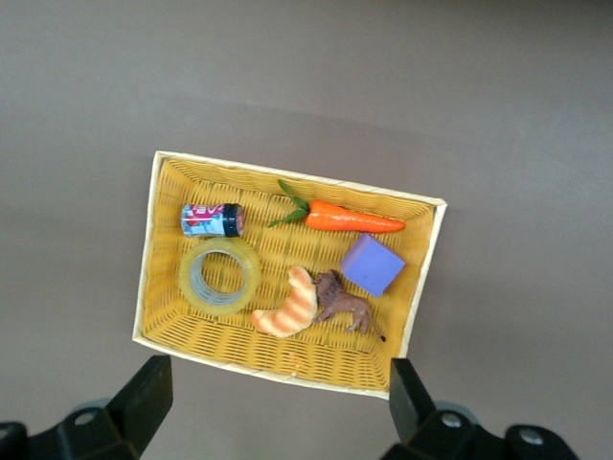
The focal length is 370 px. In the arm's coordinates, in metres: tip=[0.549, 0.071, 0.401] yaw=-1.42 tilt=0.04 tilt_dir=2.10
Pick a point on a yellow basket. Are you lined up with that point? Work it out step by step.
Yellow basket: pixel (324, 356)
Going straight down, the gripper lands at: (308, 236)
Offset right in the picture ~ 0.023 m
Offset up in the picture ~ -0.183 m
Picture right, in the arm's axes = (cos(yaw), sin(yaw)) = (cos(-1.42), sin(-1.42)) = (0.150, -0.989)
Picture up, in the arm's axes = (-sin(yaw), cos(yaw)) = (0.989, 0.150)
Move = offset right * picture right + offset up * picture up = 0.023 * (0.150, -0.989) + (-0.183) * (0.989, 0.150) = (-0.178, -0.050) m
Target = tip + move = (0.549, 0.071) + (-0.178, -0.050) = (0.371, 0.021) m
Distance to move = sqrt((-0.178)**2 + (-0.050)**2) = 0.185 m
Lined up (within 0.02 m)? 0.185 >= 0.02, so no
